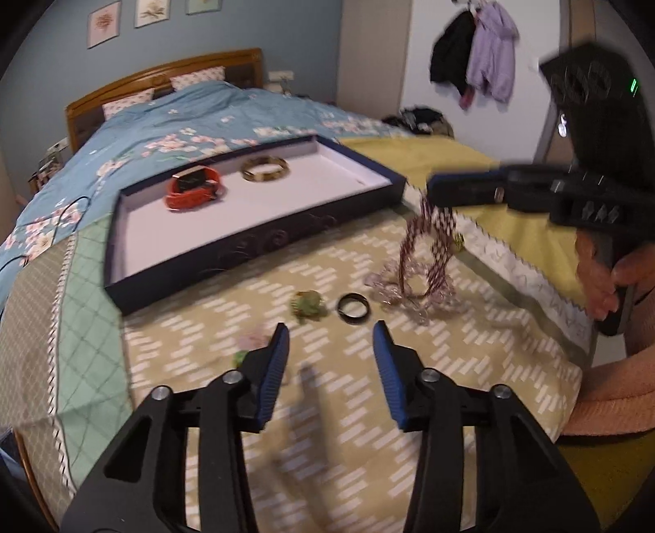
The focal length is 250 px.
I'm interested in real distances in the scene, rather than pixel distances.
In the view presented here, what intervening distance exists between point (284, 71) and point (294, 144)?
230.3cm

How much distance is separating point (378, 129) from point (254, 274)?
87.6 cm

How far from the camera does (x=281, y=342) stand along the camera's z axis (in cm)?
10.5

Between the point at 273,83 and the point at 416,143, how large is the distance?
86.49 inches

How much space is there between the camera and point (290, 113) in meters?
0.99

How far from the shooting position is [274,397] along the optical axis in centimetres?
8.4

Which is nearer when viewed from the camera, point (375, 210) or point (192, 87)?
point (375, 210)

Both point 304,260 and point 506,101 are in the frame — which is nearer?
point 304,260

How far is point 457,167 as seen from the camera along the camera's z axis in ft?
1.24

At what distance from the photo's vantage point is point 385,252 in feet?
0.69

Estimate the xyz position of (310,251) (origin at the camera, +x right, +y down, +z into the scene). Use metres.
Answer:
(-0.016, -0.011, 0.206)

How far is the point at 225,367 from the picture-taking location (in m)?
0.13

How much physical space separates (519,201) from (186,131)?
0.97 meters

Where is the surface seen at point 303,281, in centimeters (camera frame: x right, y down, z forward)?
(-2.0, 1.3, 18.3)

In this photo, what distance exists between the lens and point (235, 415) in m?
0.06

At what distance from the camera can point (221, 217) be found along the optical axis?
0.23m

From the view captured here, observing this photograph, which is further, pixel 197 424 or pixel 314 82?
pixel 314 82

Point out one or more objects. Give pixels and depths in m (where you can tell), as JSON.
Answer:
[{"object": "orange watch", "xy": [195, 190]}, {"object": "open box", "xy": [254, 242], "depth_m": 0.185}, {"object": "dark red bead strand", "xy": [430, 250]}, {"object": "clear bead strand", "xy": [393, 293]}, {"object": "mottled bangle", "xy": [265, 168]}, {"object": "black ring", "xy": [353, 308]}]
